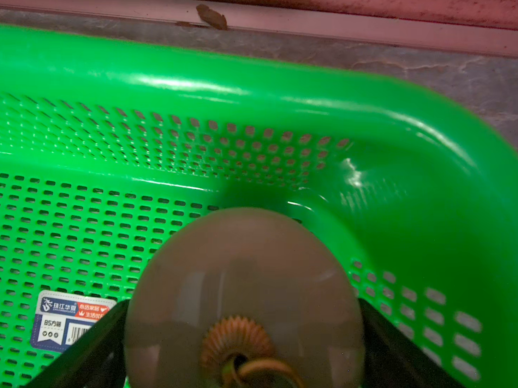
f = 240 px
[request] In which horizontal direction in the image should the gripper be moved to line up with the small sticker at 66,314?
[reply] left
[request] Along the horizontal axis, is the end effector left of the green basket at 75,143? Reply YES or NO.
[reply] NO
[request] vertically in the picture, does the green basket at 75,143 go down or up to reach the small sticker at 66,314?
[reply] down
[request] Would the fingertips move past the small sticker at 66,314 with the gripper advancing 0.029 meters? Reply YES or NO.
[reply] NO
